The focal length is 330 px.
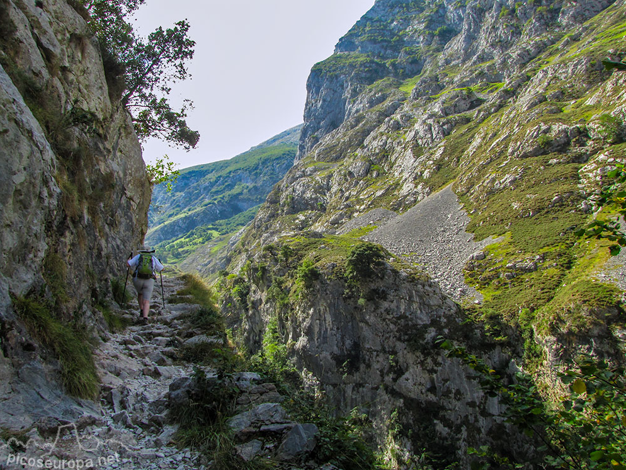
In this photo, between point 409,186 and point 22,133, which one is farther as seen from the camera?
point 409,186

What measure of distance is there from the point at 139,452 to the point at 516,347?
1186 inches

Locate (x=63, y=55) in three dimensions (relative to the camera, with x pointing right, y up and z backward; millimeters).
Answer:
(-8464, 6113, -11299)

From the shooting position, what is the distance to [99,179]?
12.2m

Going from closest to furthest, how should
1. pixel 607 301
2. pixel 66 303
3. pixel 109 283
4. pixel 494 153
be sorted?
1. pixel 66 303
2. pixel 109 283
3. pixel 607 301
4. pixel 494 153

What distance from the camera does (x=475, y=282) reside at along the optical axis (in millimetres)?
36510

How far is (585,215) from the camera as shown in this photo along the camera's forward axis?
36.8m

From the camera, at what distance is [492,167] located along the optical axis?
59.1 m

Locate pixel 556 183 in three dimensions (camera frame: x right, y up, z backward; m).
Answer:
(32.98, 7.03, -44.90)

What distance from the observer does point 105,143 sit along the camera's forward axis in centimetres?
1350

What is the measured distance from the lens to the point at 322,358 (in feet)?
103

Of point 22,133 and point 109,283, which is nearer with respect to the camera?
point 22,133

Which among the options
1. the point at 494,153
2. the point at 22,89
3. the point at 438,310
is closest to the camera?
the point at 22,89

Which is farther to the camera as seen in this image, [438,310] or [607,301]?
[438,310]

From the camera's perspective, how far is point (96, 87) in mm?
13564

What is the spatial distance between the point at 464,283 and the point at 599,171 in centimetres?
2304

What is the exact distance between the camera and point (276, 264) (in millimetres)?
41745

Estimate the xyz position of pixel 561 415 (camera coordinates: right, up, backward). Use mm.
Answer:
(2367, -1718, -3153)

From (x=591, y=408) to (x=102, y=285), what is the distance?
37.0 ft

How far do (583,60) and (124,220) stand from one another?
85281mm

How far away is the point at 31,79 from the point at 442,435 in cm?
2989

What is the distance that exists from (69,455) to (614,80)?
7385 centimetres

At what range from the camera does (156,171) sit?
23.7m
